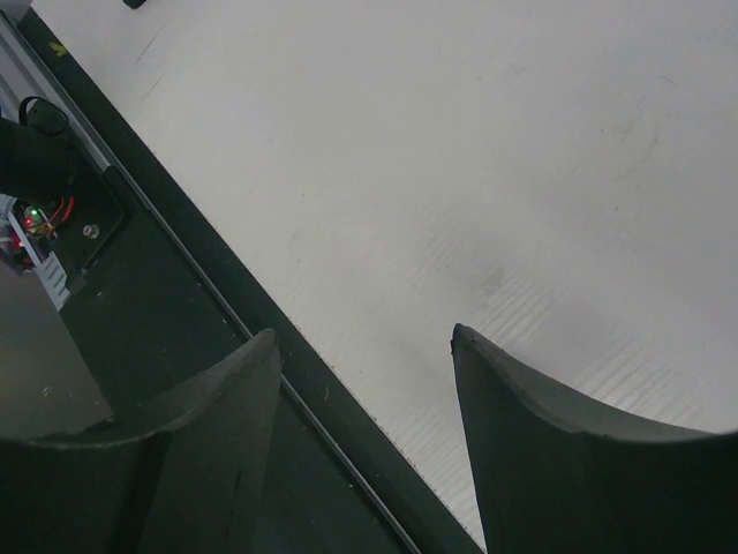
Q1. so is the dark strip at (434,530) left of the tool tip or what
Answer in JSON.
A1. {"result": false}

